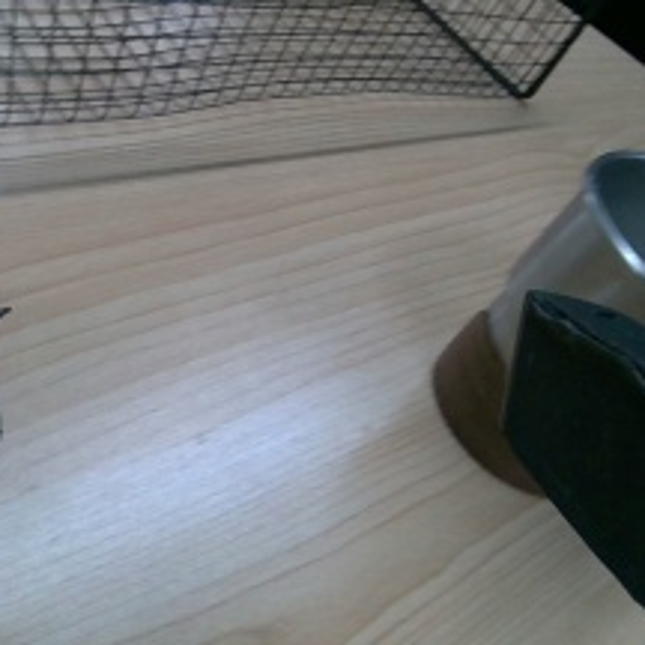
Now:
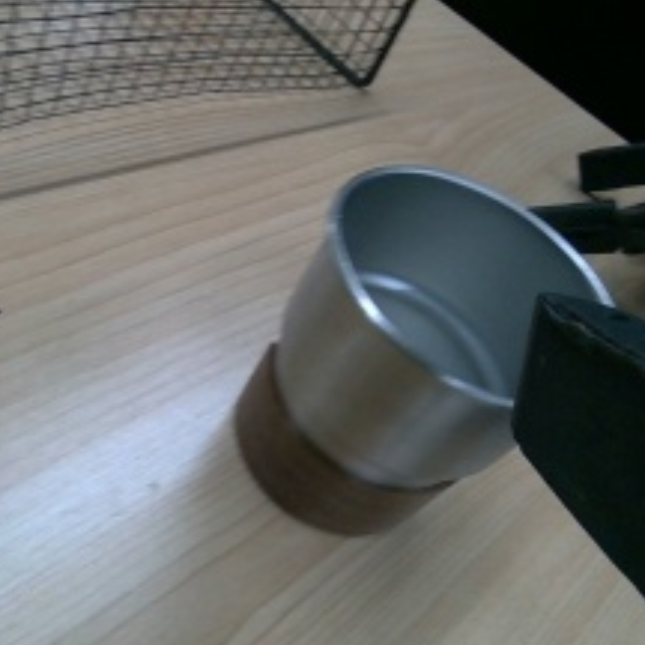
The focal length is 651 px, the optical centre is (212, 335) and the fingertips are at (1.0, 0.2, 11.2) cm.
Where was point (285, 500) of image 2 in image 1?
[483, 457]
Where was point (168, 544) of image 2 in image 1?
[365, 490]
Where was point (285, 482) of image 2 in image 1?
[486, 440]
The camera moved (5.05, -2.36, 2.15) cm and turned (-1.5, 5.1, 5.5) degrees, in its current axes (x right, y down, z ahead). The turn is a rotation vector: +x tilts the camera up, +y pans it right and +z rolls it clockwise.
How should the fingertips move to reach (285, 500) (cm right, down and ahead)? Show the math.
In image 1: (483, 457)
Lens distortion: small
Without the rotation = (483, 457) rotated by (1.5, -5.1, -5.5) degrees = (426, 413)
Shift in x = 426 − 285 = 141 px
Pixels from centre = 426 − 212 = 214 px
Depth = (focal length × move right − pixels from centre × move ahead) ÷ shift = (651 × 5.05 − 214 × 2.15) ÷ 141 = (3287.55 − 460.1) ÷ 141 = 2827.45 ÷ 141 = 20.1 cm
Right of the camera = (x − centre x) × depth ÷ focal length = (285 − 212) × 20.1 ÷ 651 = 2.3 cm
Down from the camera = (y − centre y) × depth ÷ focal length = (500 − 335) × 20.1 ÷ 651 = 5.1 cm
Offset = (right, down, depth) − fingertips = (2.3, 5.1, 20.1) − (1.0, 0.2, 11.2) = (1.3, 4.9, 8.9) cm
Would the fingertips close on that exact spot? no
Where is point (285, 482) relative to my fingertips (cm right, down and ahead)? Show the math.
In image 1: (486, 440)
Lens distortion: small
Without the rotation = (486, 440) rotated by (1.5, -5.1, -5.5) degrees = (427, 396)
Shift in x = 427 − 285 = 142 px
Pixels from centre = 427 − 212 = 215 px
Depth = (focal length × move right − pixels from centre × move ahead) ÷ shift = (651 × 5.05 − 215 × 2.15) ÷ 142 = (3287.55 − 462.25) ÷ 142 = 2825.3 ÷ 142 = 19.9 cm
Right of the camera = (x − centre x) × depth ÷ focal length = (285 − 212) × 19.9 ÷ 651 = 2.2 cm
Down from the camera = (y − centre y) × depth ÷ focal length = (482 − 335) × 19.9 ÷ 651 = 4.5 cm
Offset = (right, down, depth) − fingertips = (2.2, 4.5, 19.9) − (1.0, 0.2, 11.2) = (1.2, 4.3, 8.7) cm
Would the fingertips close on that exact spot? no
